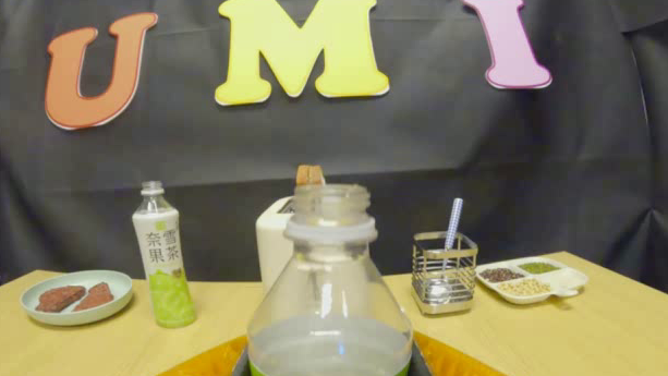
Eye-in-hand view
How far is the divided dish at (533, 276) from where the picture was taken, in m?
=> 0.474 metres
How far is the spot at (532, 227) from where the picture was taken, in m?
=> 0.672 metres
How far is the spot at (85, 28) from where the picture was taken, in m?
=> 0.605 metres
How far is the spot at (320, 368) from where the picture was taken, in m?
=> 0.096 metres
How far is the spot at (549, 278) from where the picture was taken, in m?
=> 0.452 metres
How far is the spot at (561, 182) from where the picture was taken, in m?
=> 0.666 metres
